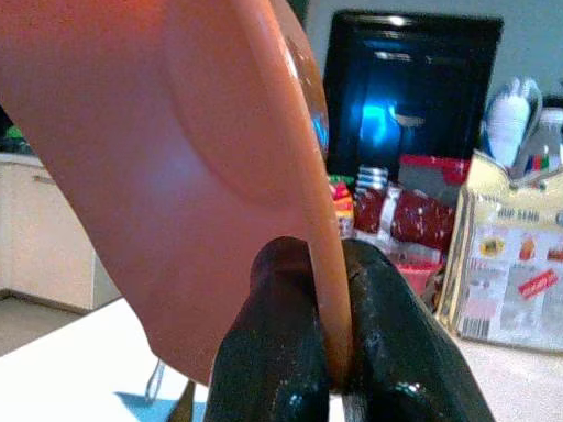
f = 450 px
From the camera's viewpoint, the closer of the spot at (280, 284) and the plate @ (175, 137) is the spot at (280, 284).
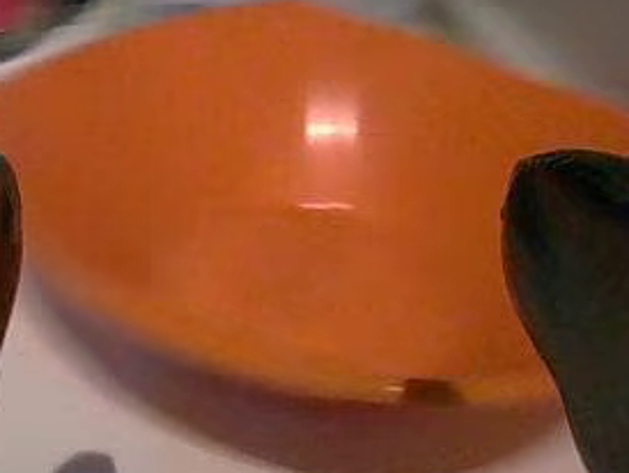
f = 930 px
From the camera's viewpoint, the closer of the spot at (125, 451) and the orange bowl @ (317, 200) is the spot at (125, 451).
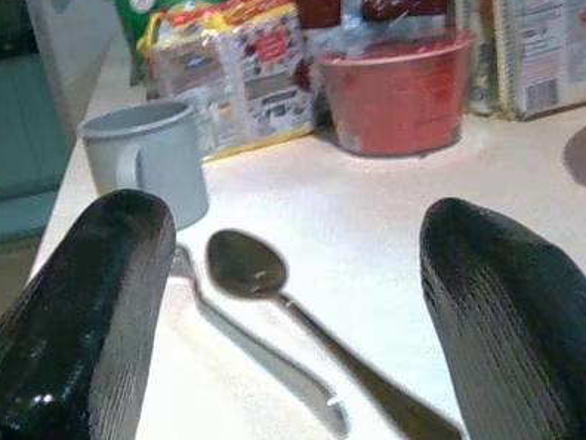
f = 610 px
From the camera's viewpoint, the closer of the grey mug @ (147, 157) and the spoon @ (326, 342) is the spoon.
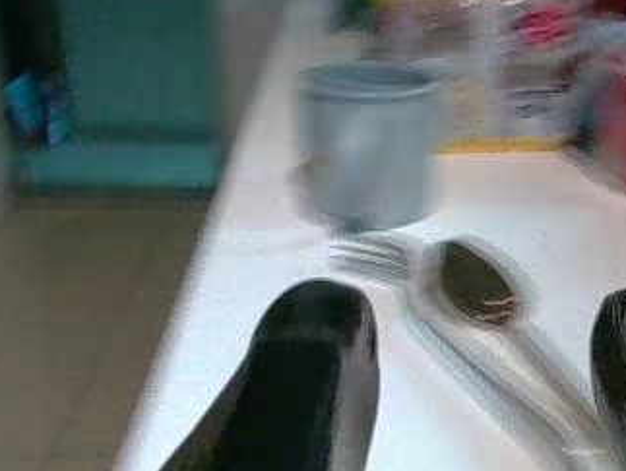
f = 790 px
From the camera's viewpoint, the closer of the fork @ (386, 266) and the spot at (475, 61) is the fork @ (386, 266).
